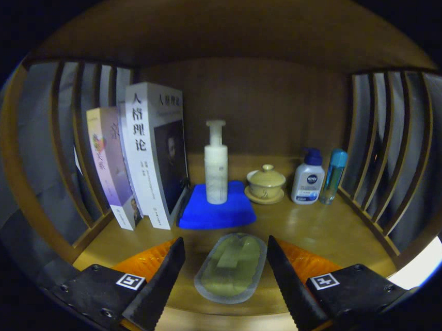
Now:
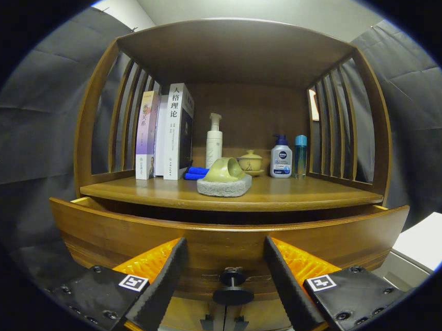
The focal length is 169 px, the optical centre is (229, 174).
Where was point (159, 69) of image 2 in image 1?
[116, 56]
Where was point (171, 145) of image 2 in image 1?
[150, 191]
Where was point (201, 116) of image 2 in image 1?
[195, 112]
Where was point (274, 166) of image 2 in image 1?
[298, 192]
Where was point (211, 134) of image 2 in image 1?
[211, 153]
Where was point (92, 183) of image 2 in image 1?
[79, 253]
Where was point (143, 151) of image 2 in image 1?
[116, 202]
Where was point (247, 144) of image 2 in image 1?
[262, 150]
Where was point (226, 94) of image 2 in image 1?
[231, 74]
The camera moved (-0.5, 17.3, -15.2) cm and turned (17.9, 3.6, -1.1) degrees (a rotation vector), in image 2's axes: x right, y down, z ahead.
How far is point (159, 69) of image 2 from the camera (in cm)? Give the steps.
In image 1: (116, 56)
Lens distortion: too large to triangulate
Estimated depth ~ 38.3 cm
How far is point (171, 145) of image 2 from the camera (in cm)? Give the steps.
In image 1: (150, 191)
Lens distortion: too large to triangulate
Estimated depth ~ 36.2 cm
